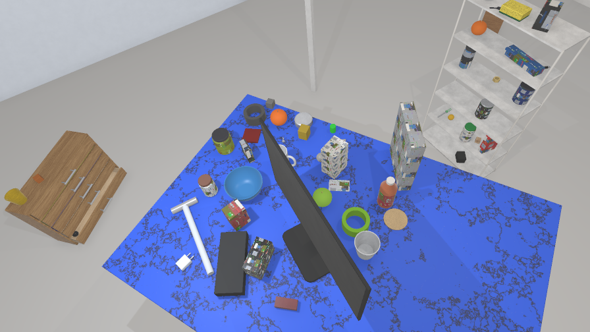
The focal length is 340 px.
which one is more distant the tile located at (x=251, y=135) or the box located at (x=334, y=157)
the tile
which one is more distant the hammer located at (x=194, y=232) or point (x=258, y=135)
point (x=258, y=135)
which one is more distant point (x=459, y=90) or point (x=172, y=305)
point (x=459, y=90)
